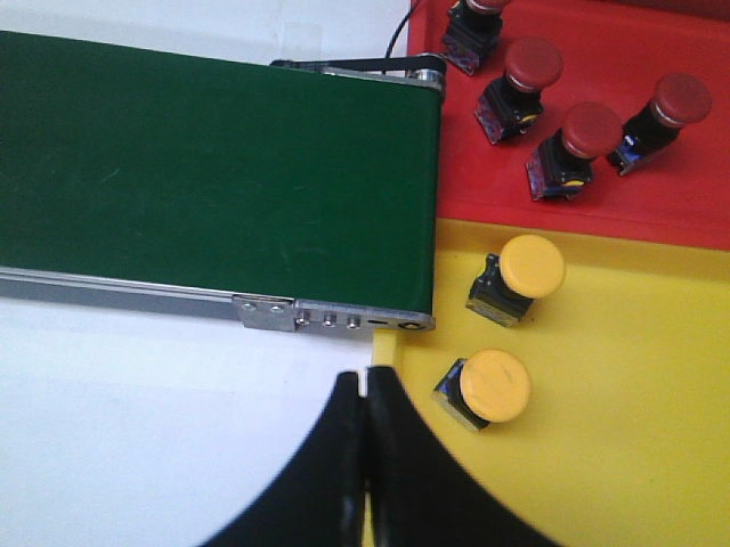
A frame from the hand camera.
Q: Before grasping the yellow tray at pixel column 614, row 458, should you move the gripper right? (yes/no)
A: Yes.
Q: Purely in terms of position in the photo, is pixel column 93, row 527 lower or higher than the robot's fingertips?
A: Lower.
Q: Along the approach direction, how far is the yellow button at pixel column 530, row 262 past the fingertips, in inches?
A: 7.9 in.
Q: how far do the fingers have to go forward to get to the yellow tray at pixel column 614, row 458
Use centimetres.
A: 19.6 cm.
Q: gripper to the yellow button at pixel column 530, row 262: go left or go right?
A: Right.
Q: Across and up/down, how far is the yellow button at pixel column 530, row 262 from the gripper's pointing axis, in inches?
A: Right by 3.6 in / down by 1.7 in.
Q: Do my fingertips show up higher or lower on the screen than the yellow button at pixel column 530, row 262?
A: Lower.
